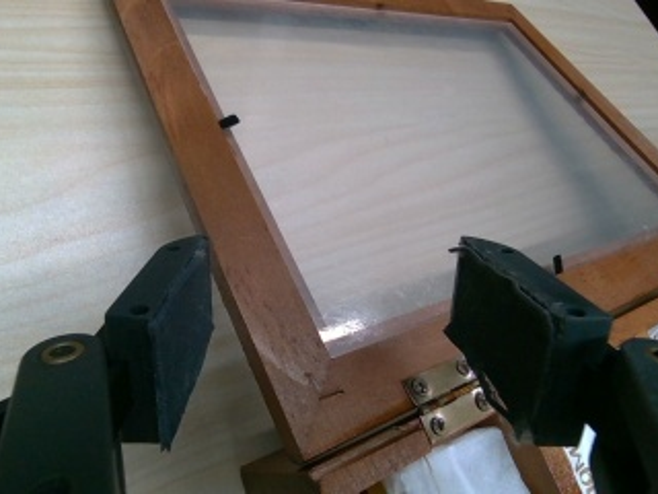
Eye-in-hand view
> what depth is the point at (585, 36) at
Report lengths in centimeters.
38.4cm
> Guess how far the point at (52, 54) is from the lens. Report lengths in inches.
6.0in
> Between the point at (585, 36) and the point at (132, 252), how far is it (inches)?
16.1in
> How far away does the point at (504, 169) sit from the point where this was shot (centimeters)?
25.3cm
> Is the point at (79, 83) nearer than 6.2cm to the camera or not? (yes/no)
no
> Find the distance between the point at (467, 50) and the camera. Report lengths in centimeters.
28.9cm
